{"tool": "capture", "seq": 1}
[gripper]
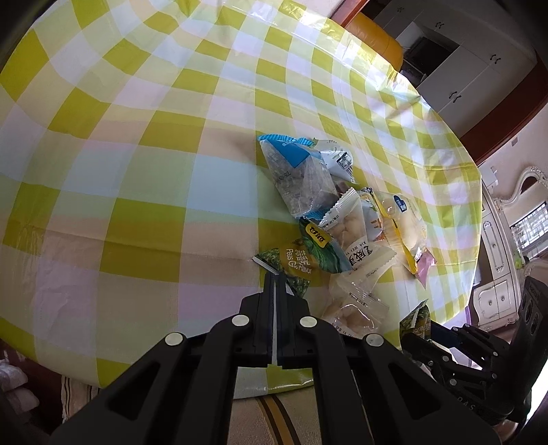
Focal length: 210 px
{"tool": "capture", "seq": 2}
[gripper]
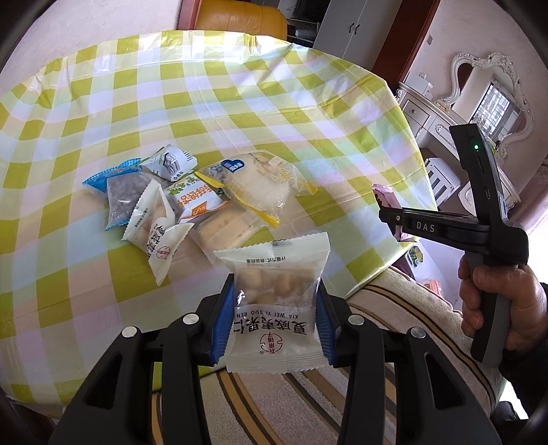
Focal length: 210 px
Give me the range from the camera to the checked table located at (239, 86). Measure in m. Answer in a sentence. Seen from the camera, the checked table located at (239, 86) lies at a depth of 0.412 meters.
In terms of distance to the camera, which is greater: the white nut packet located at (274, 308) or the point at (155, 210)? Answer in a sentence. Of the two, the white nut packet located at (274, 308) and the point at (155, 210), the farther is the point at (155, 210).
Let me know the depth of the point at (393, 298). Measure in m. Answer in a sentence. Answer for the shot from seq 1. The point at (393, 298) lies at roughly 0.206 meters from the camera.
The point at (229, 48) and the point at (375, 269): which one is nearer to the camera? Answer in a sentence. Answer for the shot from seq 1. Of the point at (375, 269) and the point at (229, 48), the one nearer the lens is the point at (375, 269).
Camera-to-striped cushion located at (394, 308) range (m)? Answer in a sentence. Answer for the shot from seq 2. Looking through the camera, the striped cushion located at (394, 308) is about 0.172 meters away.
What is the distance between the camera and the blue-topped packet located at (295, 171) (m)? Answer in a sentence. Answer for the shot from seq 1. The camera sees the blue-topped packet located at (295, 171) at a depth of 0.166 meters.
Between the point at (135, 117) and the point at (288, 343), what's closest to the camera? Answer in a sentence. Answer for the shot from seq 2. Weighing the point at (135, 117) against the point at (288, 343) for camera distance, the nearer is the point at (288, 343).
